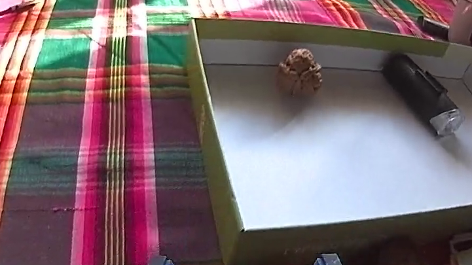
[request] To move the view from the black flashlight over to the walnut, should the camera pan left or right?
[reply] left
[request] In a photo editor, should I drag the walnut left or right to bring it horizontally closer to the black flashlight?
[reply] right
